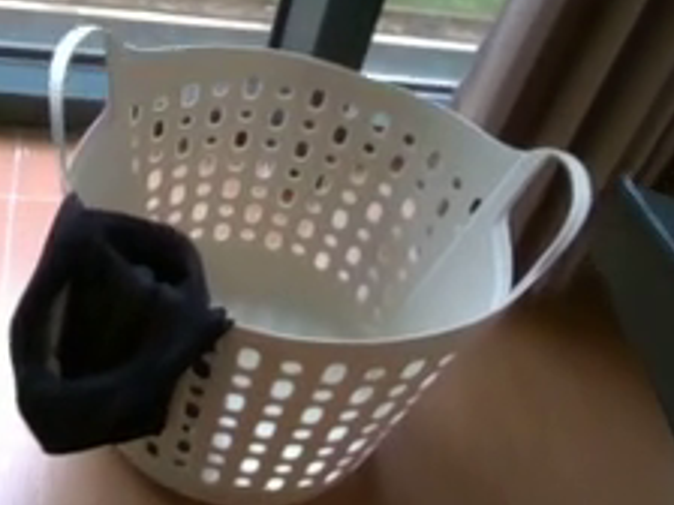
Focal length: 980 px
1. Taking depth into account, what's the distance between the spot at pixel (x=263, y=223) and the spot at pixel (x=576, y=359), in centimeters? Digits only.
45.1
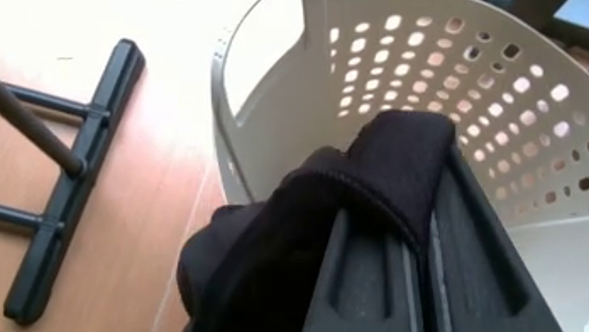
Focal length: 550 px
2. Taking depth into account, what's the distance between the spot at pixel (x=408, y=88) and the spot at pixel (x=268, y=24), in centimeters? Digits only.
26.6
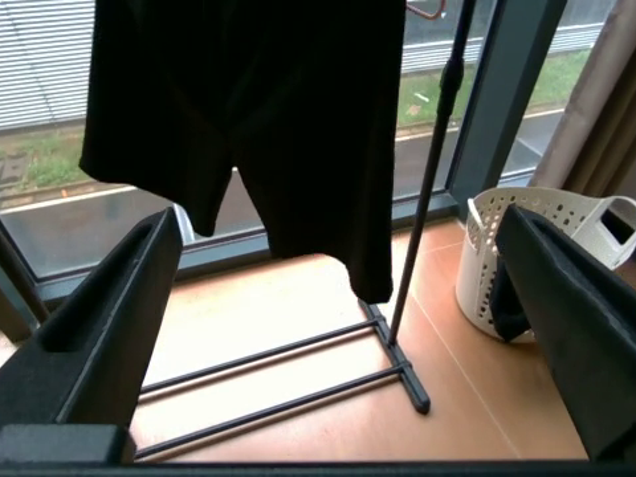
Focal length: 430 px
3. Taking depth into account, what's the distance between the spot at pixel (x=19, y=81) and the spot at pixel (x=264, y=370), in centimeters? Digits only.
91.4
